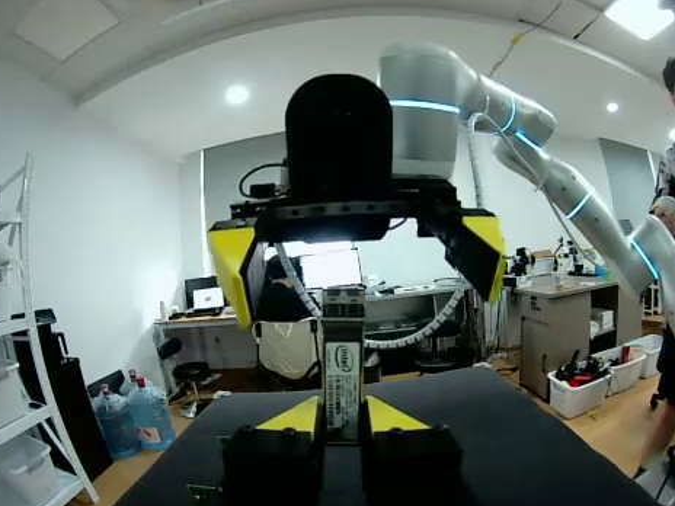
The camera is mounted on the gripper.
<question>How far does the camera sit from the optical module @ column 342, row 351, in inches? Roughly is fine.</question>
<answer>4 inches.</answer>
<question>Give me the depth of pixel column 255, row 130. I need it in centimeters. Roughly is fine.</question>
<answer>295 centimeters.</answer>
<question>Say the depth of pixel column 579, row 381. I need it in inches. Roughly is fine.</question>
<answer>49 inches.</answer>
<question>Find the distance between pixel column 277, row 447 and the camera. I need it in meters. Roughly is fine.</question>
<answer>0.07 meters.</answer>
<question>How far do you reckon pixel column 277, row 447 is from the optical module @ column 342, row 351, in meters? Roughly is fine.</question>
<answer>0.04 meters.</answer>
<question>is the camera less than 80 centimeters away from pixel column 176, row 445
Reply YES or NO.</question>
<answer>YES.</answer>
